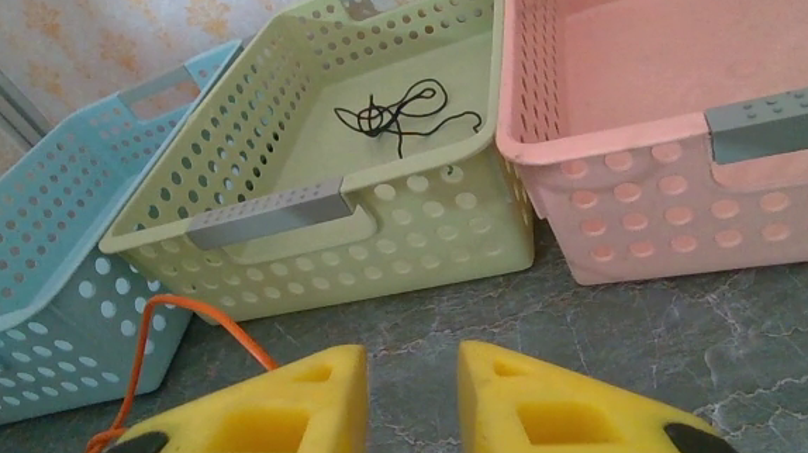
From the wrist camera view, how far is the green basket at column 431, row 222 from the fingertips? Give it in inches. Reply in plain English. Around 5.6 in, I'd say.
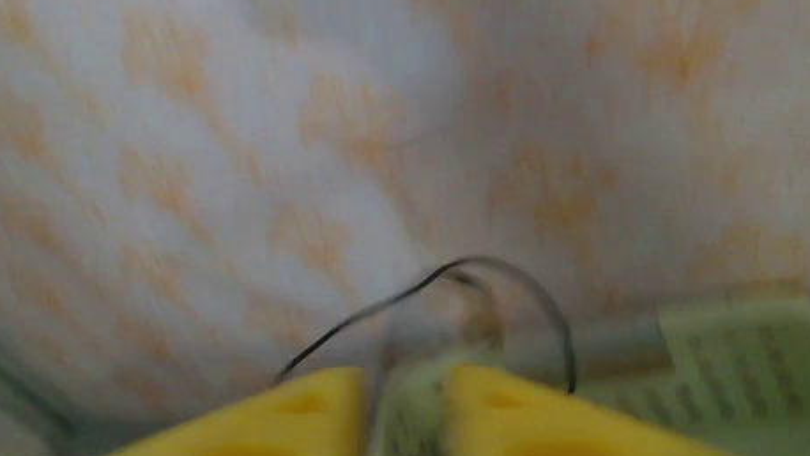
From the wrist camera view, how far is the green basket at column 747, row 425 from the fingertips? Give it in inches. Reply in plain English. Around 11.9 in, I'd say.
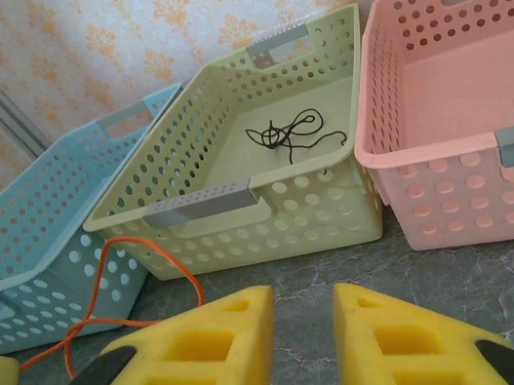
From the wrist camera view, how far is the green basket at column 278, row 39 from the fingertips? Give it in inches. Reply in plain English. Around 16.1 in, I'd say.
